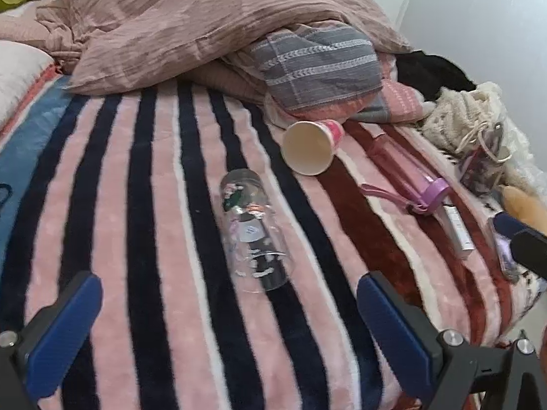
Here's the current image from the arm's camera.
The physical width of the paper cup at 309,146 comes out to 3.2 inches.
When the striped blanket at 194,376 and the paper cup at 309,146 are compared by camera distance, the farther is the paper cup.
